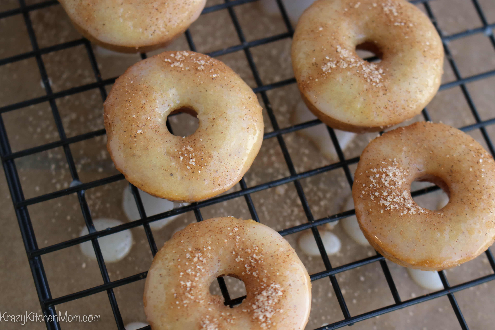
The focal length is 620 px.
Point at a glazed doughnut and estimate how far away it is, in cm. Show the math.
Position in the image: (194, 151)
Edges: (104, 105), (260, 146)
Span in the image = √((260 - 104)² + (146 - 105)²) = 161 px
True span ≈ 7.5 cm
Distance = focal length · true span / span in the image = 620 · 7.5 / 161 = 28.9 cm
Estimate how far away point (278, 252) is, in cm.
28.1
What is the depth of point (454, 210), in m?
0.29
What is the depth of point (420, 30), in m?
0.31
